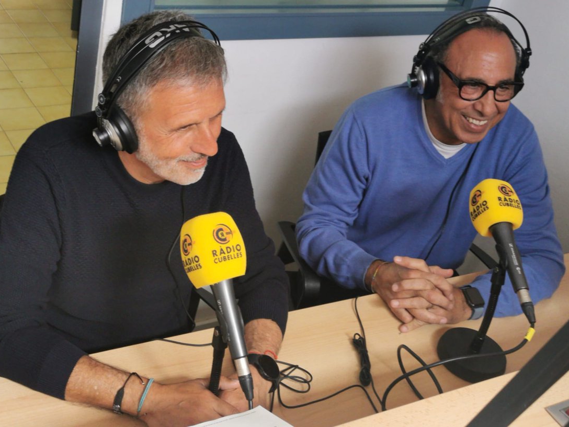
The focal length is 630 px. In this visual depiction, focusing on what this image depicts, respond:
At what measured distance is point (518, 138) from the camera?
6.00 feet

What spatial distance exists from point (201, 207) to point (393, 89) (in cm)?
72

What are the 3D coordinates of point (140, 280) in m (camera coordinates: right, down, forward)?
(-0.33, 0.15, 1.44)

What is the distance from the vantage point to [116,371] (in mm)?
1155

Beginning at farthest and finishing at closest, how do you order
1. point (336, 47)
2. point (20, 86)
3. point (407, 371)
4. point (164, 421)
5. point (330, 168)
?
point (20, 86), point (336, 47), point (330, 168), point (407, 371), point (164, 421)

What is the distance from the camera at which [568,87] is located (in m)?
2.30

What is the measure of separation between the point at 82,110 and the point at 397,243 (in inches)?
41.7

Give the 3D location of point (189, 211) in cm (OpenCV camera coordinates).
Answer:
(-22, 0, 145)

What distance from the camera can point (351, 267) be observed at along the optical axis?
163 centimetres

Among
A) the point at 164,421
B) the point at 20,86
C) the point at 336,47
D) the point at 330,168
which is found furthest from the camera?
the point at 20,86

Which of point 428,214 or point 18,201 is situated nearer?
point 18,201

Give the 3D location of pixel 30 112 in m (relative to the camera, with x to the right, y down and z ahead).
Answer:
(-1.42, -0.56, 3.50)

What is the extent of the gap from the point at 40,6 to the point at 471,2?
3.61 metres

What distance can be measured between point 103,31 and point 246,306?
0.94 metres

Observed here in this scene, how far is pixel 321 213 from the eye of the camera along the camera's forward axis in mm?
1776

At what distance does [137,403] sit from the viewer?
3.63 feet

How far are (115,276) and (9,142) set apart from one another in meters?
2.16

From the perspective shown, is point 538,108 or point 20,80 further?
point 20,80

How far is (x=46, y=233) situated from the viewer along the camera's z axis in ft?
4.11

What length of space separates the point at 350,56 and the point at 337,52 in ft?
0.20

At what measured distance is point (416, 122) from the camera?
1794mm

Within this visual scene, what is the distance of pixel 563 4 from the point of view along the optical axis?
229cm
